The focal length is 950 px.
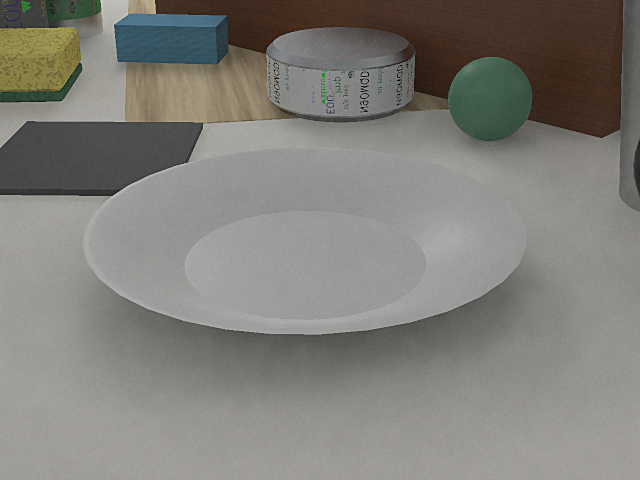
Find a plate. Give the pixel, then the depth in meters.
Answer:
(304, 240), 0.378 meters

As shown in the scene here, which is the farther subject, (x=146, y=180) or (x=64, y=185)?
(x=64, y=185)

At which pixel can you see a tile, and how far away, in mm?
[91, 155], 470 mm

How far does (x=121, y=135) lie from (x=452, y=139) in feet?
0.57

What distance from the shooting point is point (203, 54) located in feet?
2.07

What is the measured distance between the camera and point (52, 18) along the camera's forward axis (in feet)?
2.27

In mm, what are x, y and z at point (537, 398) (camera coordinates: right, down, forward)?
(66, 48, 287)

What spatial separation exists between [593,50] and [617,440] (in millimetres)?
271

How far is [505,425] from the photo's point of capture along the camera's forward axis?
0.901 feet

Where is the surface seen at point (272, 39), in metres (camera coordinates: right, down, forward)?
(-0.032, -0.137, 0.649)

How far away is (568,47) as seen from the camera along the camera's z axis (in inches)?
19.44

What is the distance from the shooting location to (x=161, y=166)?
0.46 metres

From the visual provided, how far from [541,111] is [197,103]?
0.644 feet

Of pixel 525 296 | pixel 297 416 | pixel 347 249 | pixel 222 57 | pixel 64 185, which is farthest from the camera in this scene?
pixel 222 57

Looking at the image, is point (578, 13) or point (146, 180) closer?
point (146, 180)

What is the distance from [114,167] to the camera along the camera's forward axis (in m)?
0.46

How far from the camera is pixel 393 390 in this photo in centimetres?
29.1

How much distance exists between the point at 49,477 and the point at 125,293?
7.0 centimetres

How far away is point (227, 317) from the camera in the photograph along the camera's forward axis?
1.001ft
